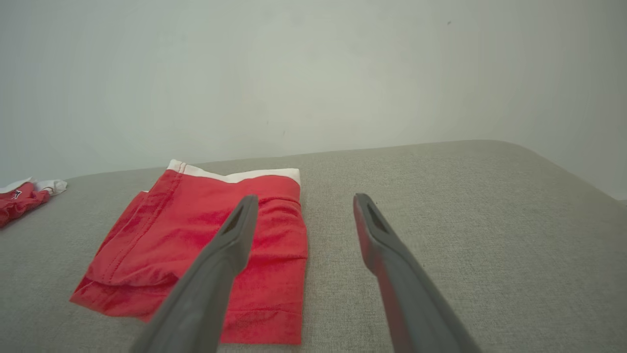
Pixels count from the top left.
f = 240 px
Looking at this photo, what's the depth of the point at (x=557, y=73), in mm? Approximately 500 millimeters.
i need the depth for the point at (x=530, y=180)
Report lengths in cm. About 30.7 centimeters.
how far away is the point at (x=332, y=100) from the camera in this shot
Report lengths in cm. It's 57.2 centimeters away.
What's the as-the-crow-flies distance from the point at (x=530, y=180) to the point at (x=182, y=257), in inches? The distance is about 16.4 inches.
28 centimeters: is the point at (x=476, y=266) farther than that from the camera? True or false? false
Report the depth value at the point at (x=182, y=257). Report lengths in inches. I'd estimate 7.4 inches.
